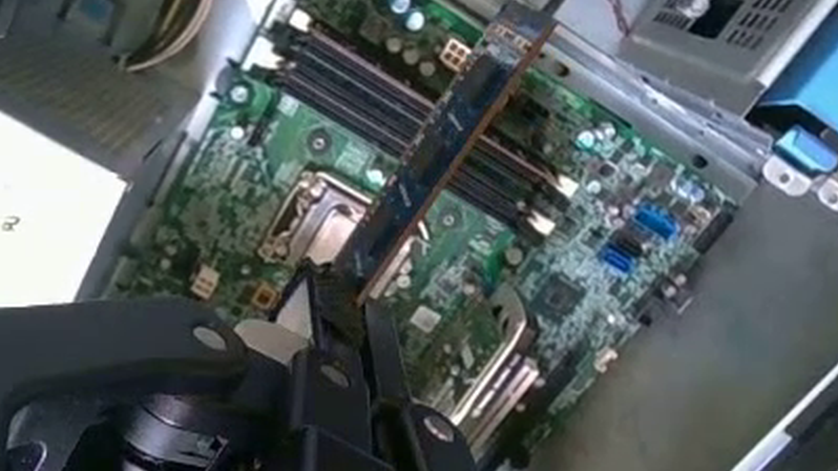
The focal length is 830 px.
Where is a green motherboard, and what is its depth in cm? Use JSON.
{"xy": [316, 171], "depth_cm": 40.5}
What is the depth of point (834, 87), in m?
0.243
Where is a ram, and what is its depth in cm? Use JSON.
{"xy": [452, 127], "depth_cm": 16.1}
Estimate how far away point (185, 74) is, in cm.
39.5
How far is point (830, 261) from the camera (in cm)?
32.8
